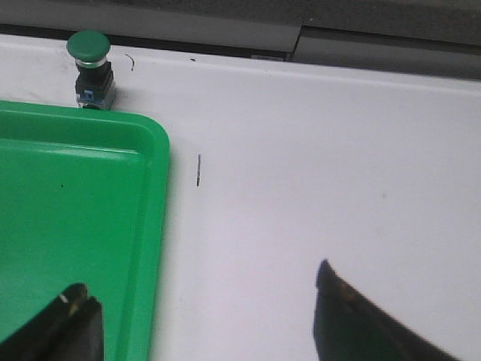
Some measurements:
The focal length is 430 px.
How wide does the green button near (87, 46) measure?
1.5 inches
